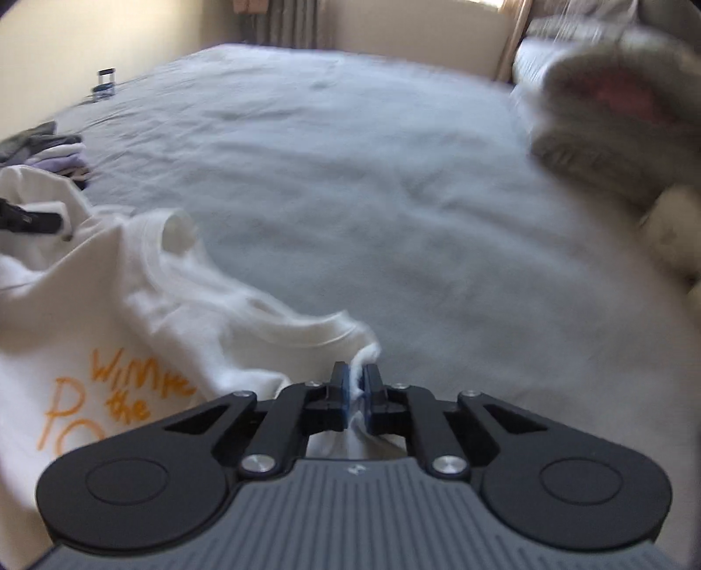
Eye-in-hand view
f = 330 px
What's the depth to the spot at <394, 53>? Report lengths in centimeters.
Approx. 184.1 cm.

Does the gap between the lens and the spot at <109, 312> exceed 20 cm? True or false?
False.

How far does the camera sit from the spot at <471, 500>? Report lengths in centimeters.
Approx. 4.6 cm.

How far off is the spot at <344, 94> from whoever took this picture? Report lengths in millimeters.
Approx. 600 mm.

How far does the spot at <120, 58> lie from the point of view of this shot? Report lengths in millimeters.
Approx. 1177 mm.

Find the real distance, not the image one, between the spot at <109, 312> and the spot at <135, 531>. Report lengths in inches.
Approx. 5.8 in.

